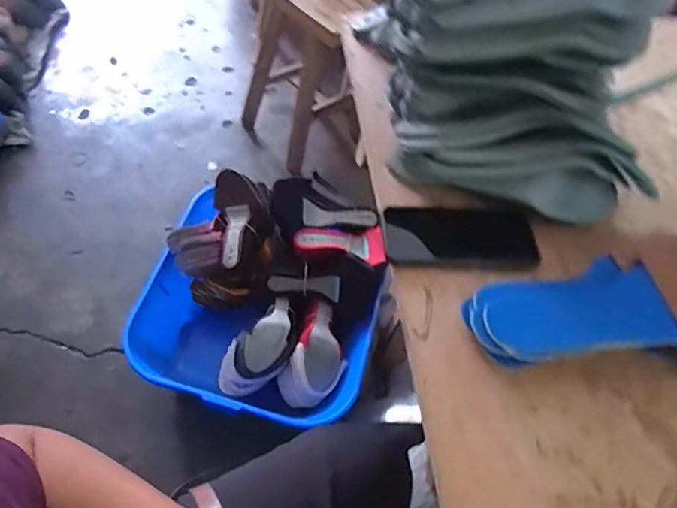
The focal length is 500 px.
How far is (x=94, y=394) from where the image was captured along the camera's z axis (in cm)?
109.7

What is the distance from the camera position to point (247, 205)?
48.49 inches

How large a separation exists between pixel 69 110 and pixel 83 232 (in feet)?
1.849

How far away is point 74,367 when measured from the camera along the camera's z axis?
3.687ft

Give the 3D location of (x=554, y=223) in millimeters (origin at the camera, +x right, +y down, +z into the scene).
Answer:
(234, -29, 610)

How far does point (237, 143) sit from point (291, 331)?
2.787 feet

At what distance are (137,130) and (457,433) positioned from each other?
157.3cm

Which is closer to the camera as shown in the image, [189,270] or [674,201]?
[674,201]

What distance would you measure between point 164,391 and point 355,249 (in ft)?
1.871

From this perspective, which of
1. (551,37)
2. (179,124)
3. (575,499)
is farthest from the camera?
(179,124)

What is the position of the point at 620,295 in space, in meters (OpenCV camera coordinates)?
(0.258, 0.043, 0.511)

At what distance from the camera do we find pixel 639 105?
30.45 inches

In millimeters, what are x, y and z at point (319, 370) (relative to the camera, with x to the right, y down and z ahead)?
(-47, 255, 1075)

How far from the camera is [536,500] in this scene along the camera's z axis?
41.8 cm

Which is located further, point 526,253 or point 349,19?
point 349,19

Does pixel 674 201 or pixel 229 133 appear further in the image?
pixel 229 133

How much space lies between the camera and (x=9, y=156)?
1456 mm

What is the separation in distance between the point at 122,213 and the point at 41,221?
0.225m

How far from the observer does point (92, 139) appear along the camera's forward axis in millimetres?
1617

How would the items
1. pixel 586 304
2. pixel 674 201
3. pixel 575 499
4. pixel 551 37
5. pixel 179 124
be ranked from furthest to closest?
pixel 179 124 > pixel 674 201 > pixel 551 37 > pixel 586 304 > pixel 575 499

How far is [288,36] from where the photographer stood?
4.978 ft

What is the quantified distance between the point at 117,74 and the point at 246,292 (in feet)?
3.937

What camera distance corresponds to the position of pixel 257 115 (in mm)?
1682
